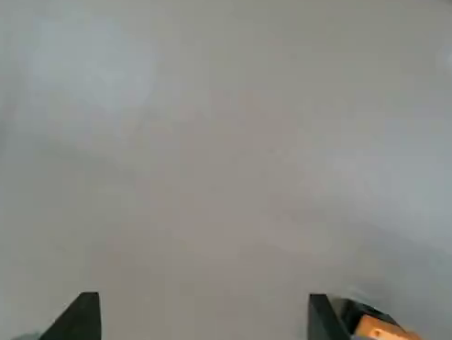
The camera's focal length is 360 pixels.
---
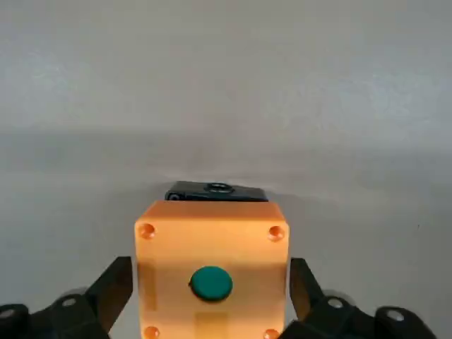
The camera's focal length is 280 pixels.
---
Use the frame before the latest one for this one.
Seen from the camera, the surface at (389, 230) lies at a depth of 19 inches.
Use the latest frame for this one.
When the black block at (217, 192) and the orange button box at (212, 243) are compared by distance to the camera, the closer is the orange button box.
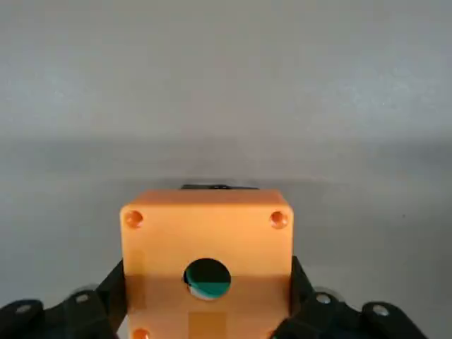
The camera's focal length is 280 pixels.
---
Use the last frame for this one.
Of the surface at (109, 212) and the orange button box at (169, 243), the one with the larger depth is the surface at (109, 212).
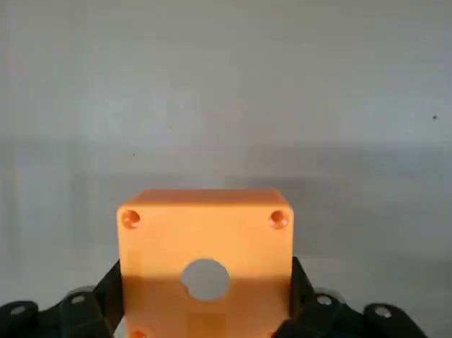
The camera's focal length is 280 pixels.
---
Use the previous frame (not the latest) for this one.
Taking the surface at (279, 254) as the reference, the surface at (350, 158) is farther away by 4 inches.
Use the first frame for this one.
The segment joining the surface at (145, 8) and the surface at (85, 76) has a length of 5 inches.
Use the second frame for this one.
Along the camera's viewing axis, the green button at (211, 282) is 5 inches out.
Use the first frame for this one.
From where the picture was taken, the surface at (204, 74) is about 19 inches away.
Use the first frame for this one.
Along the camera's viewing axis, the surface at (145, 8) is 19 inches out.
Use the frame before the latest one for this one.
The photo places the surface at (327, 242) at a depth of 10 inches.
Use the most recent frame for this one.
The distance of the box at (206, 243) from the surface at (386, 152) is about 9 inches.
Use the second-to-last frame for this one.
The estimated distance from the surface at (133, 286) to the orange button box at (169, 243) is 1 inch.
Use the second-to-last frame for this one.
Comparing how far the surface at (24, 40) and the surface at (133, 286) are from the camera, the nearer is the surface at (133, 286).
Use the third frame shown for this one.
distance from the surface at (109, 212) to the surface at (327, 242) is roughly 8 inches
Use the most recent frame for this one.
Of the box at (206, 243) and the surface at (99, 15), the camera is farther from the surface at (99, 15).
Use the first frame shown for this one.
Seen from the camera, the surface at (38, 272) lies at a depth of 20 inches.
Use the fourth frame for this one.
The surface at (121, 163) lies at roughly 12 inches from the camera.
